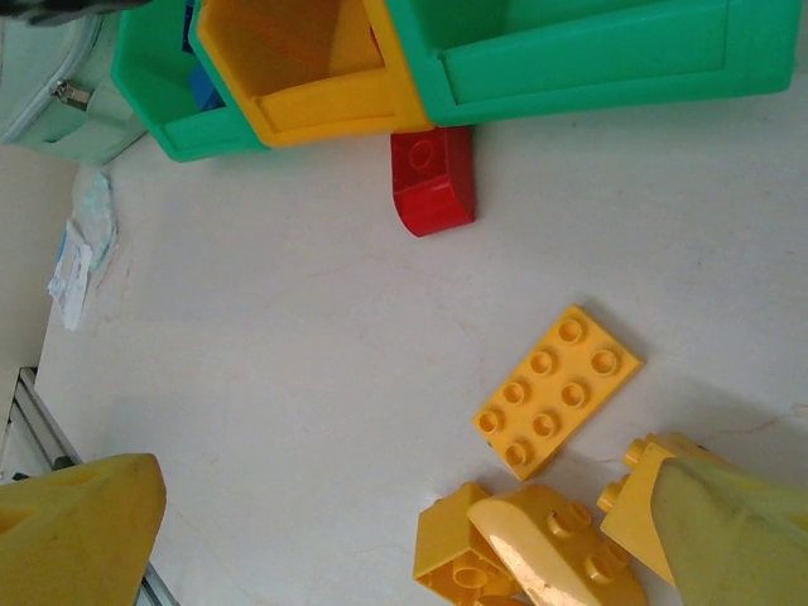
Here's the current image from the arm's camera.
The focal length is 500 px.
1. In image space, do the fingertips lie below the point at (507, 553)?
no
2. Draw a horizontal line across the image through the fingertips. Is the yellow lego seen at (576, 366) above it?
yes
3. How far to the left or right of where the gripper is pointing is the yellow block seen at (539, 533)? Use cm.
4.2 right
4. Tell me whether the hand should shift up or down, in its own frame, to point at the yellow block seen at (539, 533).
down
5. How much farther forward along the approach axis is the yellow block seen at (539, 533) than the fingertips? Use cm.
3.9
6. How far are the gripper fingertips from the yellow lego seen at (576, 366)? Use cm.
10.4
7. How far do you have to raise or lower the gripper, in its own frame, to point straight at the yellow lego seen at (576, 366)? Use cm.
2.8 down
